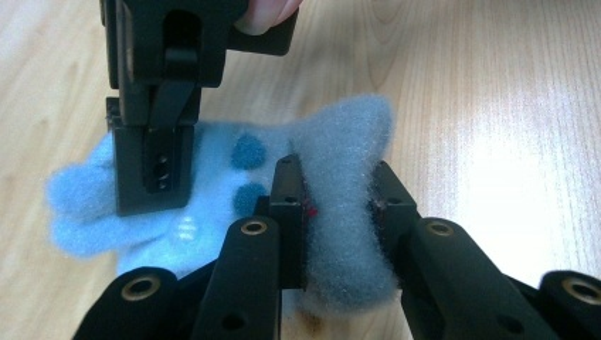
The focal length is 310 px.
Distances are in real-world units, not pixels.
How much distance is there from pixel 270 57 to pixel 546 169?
0.156 m

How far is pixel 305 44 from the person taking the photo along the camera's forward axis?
18.9cm

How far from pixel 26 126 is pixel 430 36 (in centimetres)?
28.0

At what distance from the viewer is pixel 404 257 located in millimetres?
74

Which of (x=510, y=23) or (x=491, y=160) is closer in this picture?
(x=491, y=160)

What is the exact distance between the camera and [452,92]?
155 millimetres

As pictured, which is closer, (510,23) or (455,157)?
(455,157)

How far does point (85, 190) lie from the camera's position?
11.0 centimetres

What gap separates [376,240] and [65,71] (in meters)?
0.274

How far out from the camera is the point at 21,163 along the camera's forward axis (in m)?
0.208

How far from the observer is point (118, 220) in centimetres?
11.4

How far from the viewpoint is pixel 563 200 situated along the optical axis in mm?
125

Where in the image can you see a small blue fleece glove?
(340,135)

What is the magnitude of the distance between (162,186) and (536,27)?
0.194m

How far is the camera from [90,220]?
0.114 metres

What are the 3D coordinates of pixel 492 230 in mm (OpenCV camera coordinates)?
(79, 25, 126)

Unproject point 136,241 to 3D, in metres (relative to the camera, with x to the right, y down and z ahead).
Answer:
(-0.055, 0.024, 0.103)

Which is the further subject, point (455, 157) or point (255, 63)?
point (255, 63)
